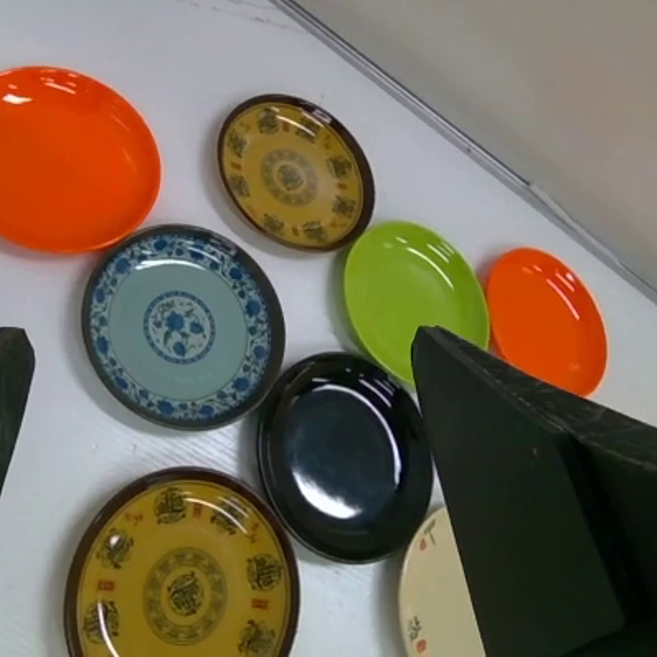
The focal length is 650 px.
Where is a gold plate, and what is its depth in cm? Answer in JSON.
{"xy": [182, 570], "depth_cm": 40.4}
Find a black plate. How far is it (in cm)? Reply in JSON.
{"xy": [344, 451], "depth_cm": 48.1}
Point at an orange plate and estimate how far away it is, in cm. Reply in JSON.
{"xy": [53, 162], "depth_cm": 46.6}
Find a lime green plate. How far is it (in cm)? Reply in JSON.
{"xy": [410, 281], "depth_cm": 56.5}
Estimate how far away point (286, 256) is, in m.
0.53
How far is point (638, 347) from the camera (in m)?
0.67
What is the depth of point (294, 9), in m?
0.64
